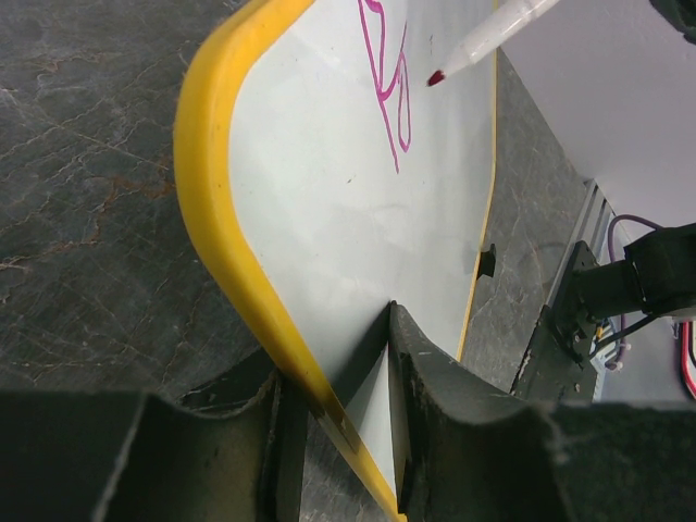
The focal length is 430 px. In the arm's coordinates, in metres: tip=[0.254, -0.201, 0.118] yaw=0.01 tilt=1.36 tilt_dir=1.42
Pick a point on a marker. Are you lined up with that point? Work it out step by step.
Marker: at (513, 16)
Going straight down, the gripper lands at: (348, 317)
Offset right in the image ≈ 0.004 m
Offset up in the image ≈ 0.071 m
Image right, in the arm's axes = (cos(yaw), sin(yaw)) = (cos(0.01), sin(0.01)) = (1.000, 0.010)
Image up, in the arm's axes = (-sin(yaw), cos(yaw)) = (-0.010, 1.000)
Move = offset right · image right + offset up · image up = 0.004 · (1.000, 0.010) + 0.071 · (-0.010, 1.000) = (0.003, 0.071) m
Target = tip + move = (0.254, -0.201) + (0.003, 0.071) = (0.257, -0.130) m
Length of the move = √(0.003² + 0.071²) = 0.071 m
Lined up (within 0.02 m)? 0.071 ≥ 0.02, so no
